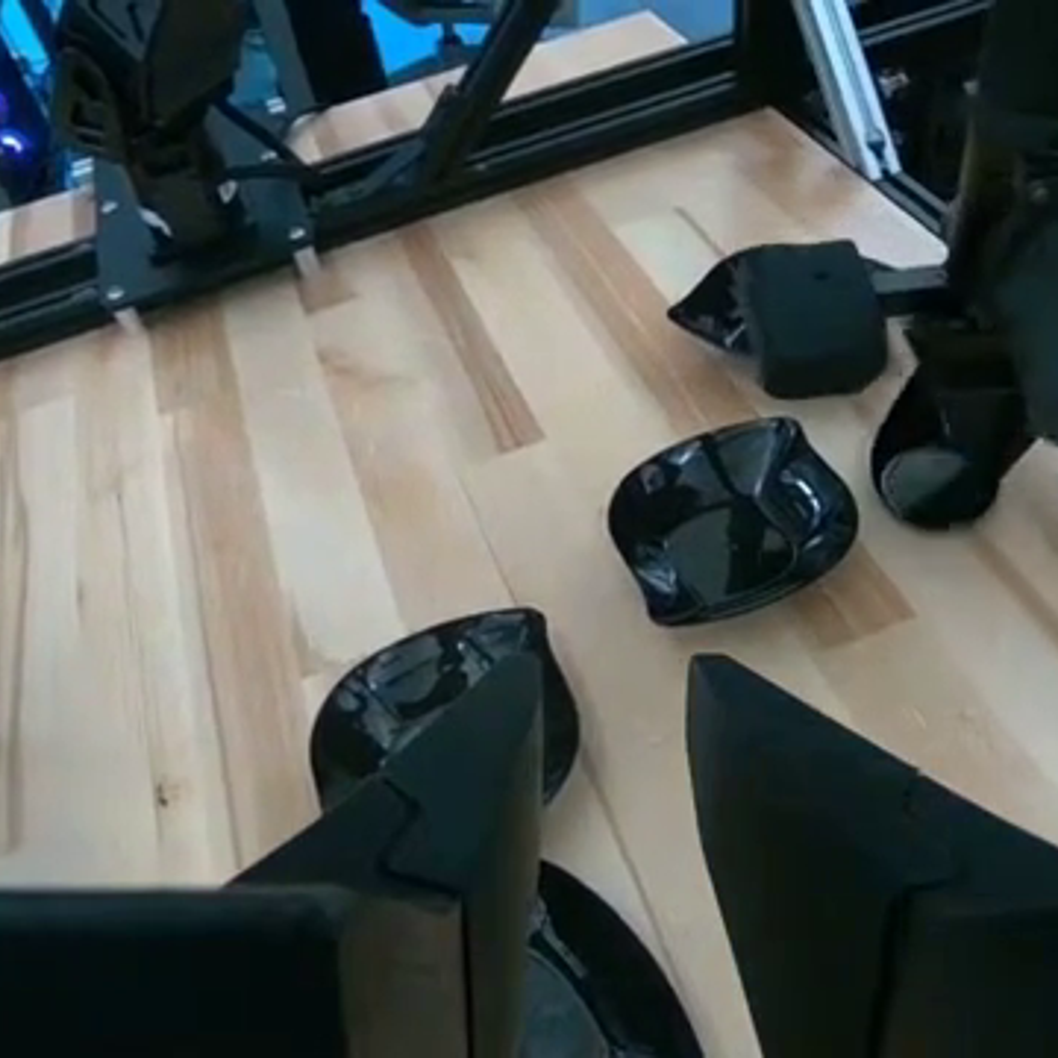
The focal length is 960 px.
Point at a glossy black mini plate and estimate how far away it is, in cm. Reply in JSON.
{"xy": [733, 509], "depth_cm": 36.1}
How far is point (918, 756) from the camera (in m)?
0.31
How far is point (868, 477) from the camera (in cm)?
39.3
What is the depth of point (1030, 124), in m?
0.26
